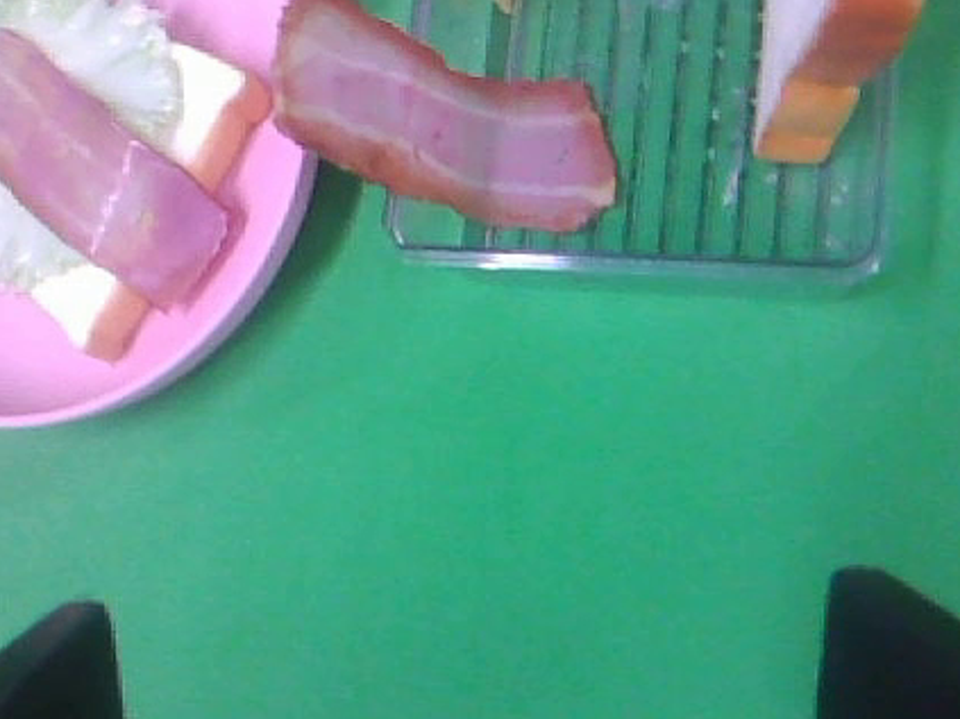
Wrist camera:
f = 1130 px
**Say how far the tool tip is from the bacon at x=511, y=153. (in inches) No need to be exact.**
10

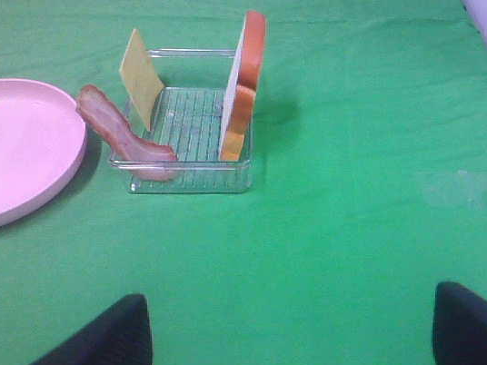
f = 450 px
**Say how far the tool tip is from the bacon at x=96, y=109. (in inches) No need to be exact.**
14

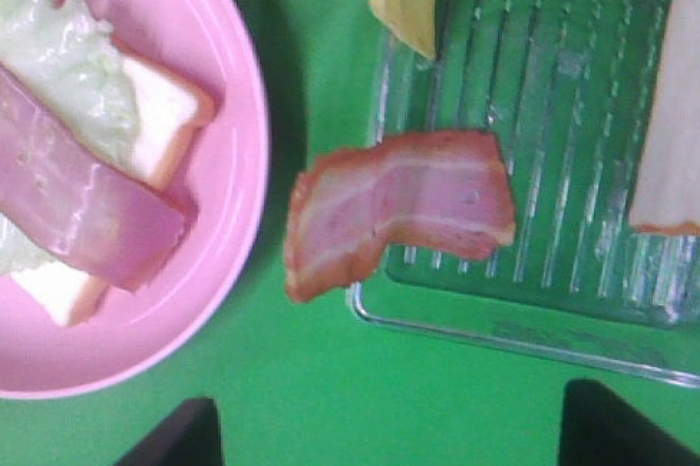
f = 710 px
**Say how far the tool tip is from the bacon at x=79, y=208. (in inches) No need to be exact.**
8

